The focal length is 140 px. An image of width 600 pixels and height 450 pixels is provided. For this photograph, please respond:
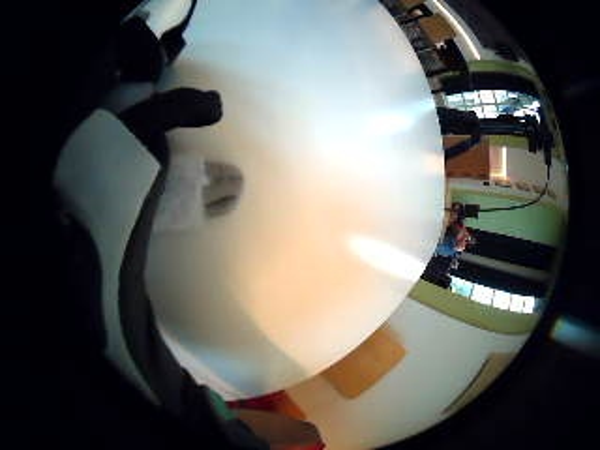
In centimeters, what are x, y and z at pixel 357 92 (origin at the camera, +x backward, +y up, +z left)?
(-7.6, 8.9, -3.8)

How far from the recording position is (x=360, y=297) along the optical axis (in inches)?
4.38

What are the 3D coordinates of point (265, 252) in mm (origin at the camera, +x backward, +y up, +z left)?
(-69, -18, 20)

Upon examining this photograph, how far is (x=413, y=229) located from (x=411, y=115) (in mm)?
129

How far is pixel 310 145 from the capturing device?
7.1cm

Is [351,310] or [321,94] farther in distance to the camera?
[351,310]

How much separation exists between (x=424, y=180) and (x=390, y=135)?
0.276ft

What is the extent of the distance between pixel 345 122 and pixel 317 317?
138 mm

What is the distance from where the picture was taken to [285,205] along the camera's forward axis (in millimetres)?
71

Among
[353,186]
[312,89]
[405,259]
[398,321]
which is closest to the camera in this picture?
[312,89]

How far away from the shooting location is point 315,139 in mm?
71

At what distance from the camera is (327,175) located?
80mm

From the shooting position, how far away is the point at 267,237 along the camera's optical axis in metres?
0.069

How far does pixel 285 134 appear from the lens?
63 millimetres

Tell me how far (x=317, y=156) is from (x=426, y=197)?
163 mm

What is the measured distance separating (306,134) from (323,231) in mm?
56

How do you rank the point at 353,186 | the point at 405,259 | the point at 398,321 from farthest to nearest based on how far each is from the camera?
the point at 398,321
the point at 405,259
the point at 353,186

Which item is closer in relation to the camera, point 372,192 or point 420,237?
point 372,192

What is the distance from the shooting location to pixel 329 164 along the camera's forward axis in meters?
0.079

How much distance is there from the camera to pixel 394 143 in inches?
3.89

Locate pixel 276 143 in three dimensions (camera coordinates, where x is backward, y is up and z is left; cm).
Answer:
(-6.2, 3.5, 1.3)

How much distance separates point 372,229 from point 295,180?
0.233ft

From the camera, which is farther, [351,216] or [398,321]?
[398,321]
